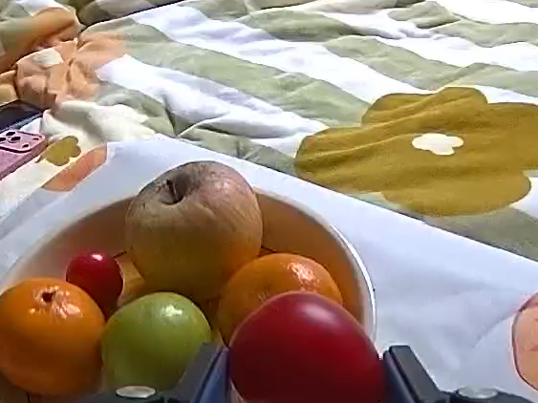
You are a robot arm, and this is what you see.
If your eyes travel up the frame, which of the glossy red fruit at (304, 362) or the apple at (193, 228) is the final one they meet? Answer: The apple.
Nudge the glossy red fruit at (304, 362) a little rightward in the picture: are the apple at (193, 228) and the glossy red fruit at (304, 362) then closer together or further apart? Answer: Further apart.
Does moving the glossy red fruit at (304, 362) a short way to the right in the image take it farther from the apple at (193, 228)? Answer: Yes.
